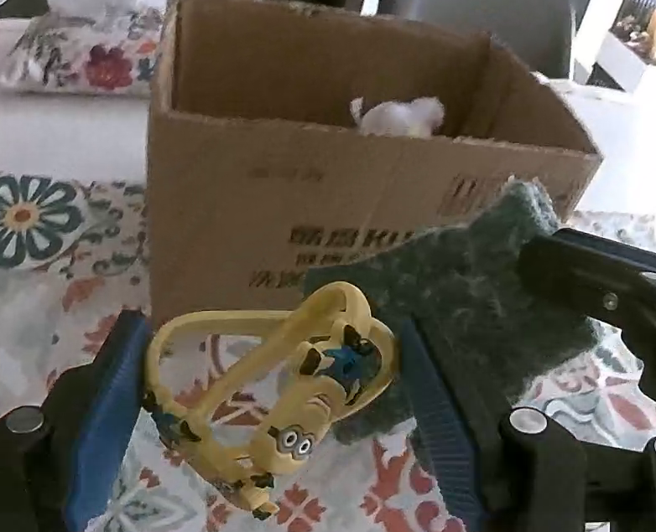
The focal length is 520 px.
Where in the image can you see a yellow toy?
(282, 400)

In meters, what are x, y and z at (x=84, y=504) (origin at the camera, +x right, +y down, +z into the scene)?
(-0.036, 0.039, 0.068)

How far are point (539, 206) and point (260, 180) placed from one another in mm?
115

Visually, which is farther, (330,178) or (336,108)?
(336,108)

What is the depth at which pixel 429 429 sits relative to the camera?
0.096 m

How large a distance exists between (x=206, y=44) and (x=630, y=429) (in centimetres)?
40.0

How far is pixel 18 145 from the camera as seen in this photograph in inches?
14.34

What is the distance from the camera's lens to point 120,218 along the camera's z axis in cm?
34.5

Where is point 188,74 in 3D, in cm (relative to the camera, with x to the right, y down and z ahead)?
(-9.1, -12.5, 31.4)

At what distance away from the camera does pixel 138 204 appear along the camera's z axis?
0.357 m

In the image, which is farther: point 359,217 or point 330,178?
point 359,217

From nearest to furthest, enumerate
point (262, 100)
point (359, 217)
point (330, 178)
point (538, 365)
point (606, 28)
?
point (538, 365), point (330, 178), point (359, 217), point (262, 100), point (606, 28)

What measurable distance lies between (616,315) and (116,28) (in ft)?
1.484

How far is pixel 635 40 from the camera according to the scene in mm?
2157

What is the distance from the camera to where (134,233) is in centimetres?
34.0

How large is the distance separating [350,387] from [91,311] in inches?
9.44

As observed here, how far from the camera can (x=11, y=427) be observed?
0.231 ft

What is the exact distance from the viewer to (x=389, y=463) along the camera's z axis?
10.87 inches
